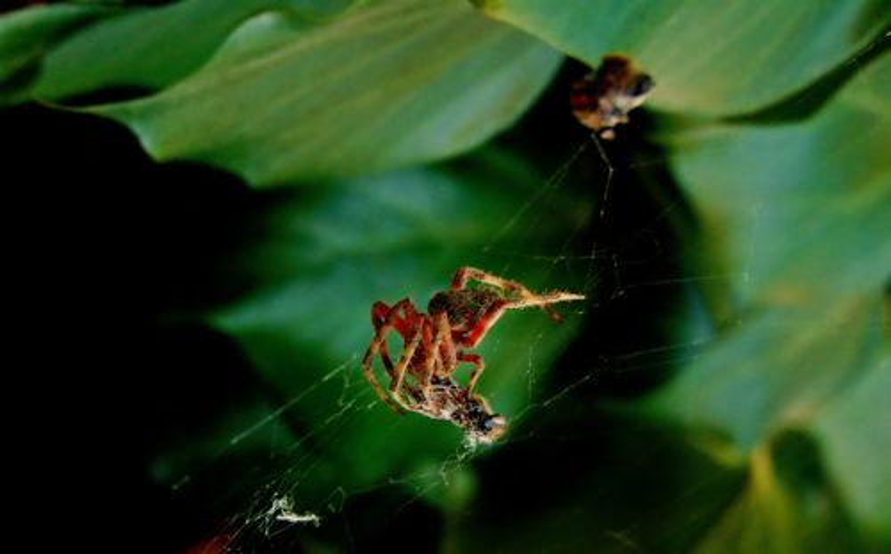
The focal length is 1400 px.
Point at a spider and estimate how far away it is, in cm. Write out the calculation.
Position in the image: (448, 348)
Edge pixels: (392, 408), (512, 282)
Apparent size = √((512 - 392)² + (408 - 282)²) = 174 px
True size ≈ 1.8 cm
Depth = focal length · true size / apparent size = 1400 · 1.8 / 174 = 14.5 cm
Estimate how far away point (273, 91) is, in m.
0.137
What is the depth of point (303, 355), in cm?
15.3
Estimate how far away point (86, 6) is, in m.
0.142
